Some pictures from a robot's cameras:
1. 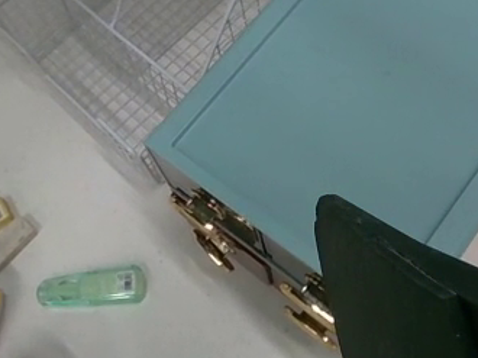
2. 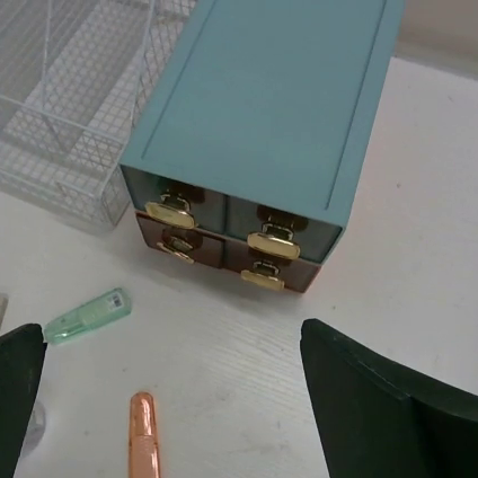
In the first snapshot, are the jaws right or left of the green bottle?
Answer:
right
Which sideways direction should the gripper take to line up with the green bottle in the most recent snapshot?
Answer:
left
